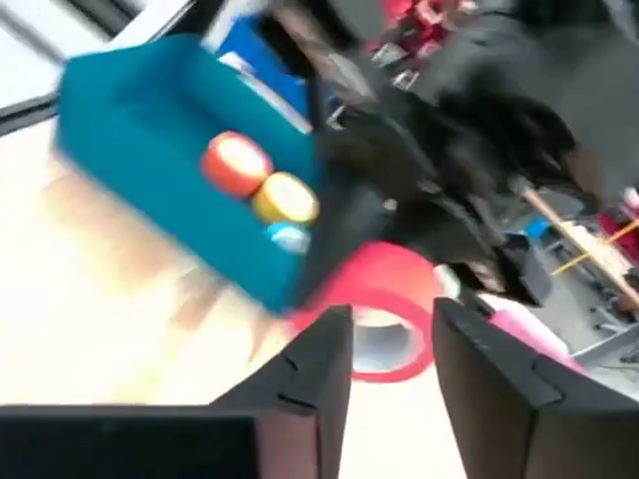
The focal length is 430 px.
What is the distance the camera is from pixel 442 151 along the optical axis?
6.71 inches

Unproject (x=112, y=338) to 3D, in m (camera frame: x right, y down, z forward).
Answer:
(-0.124, 0.060, 0.267)

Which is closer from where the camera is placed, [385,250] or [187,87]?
[385,250]

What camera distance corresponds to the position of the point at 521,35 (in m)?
0.170

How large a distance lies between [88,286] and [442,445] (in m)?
0.321

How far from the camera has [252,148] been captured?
1.434 ft

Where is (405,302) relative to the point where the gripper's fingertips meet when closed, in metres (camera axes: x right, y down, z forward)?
(0.011, 0.003, 0.039)

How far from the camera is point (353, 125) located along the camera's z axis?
162mm

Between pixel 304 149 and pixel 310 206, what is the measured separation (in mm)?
67

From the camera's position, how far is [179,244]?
1.131 feet

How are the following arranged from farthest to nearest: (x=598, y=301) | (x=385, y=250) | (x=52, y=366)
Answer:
(x=598, y=301)
(x=52, y=366)
(x=385, y=250)

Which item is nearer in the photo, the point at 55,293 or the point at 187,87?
the point at 55,293

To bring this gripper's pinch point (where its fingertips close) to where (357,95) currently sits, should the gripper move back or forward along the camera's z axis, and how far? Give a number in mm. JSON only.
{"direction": "forward", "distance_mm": 55}

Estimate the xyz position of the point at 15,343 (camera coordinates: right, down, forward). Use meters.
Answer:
(-0.159, 0.055, 0.234)

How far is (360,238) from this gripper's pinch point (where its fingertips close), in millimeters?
61

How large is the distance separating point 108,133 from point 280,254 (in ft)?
0.468

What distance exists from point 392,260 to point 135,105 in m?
0.341

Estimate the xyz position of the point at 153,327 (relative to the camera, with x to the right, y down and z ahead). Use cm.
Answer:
(-10.7, 5.8, 28.8)

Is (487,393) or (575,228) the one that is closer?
(487,393)

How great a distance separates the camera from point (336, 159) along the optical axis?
6.98 inches

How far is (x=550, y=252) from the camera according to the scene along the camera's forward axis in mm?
4405

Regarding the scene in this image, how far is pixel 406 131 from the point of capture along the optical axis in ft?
0.534

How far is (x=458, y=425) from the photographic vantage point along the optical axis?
0.274 feet

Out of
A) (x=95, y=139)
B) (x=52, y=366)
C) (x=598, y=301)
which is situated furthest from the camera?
(x=598, y=301)

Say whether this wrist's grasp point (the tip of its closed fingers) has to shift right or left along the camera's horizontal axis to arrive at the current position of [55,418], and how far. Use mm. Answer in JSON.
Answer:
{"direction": "left", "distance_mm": 40}

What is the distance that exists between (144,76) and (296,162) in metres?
0.164

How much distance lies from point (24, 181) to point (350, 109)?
246mm
